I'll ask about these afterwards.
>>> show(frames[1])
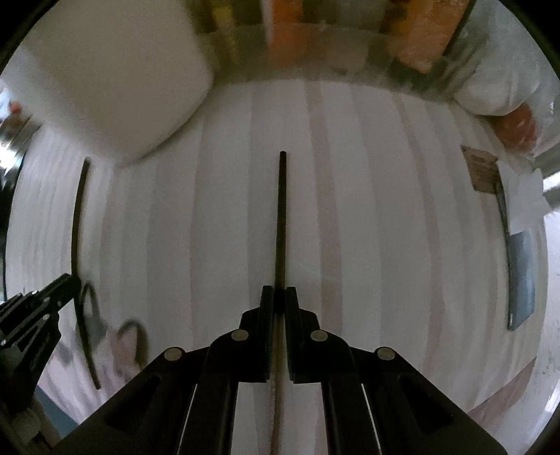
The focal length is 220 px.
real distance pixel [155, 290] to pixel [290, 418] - 13 cm.
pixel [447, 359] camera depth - 11 cm.
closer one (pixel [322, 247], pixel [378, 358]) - Pixel [378, 358].
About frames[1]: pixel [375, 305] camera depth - 12 cm.
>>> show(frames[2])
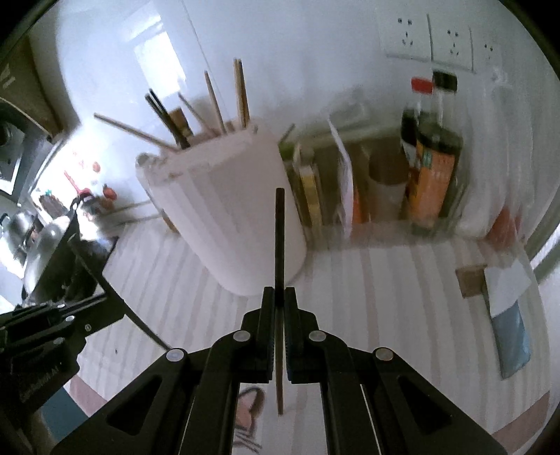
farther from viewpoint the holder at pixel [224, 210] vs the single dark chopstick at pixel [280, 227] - The holder.
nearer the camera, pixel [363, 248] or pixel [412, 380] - Pixel [412, 380].
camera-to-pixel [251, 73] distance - 24 cm.
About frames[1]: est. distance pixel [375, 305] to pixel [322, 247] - 5 cm.
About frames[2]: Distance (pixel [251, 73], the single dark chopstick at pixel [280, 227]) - 26 cm.
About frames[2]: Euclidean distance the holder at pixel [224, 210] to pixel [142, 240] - 38 cm.
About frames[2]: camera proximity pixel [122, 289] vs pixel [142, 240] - Pixel [122, 289].
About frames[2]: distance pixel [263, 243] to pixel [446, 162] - 22 cm.
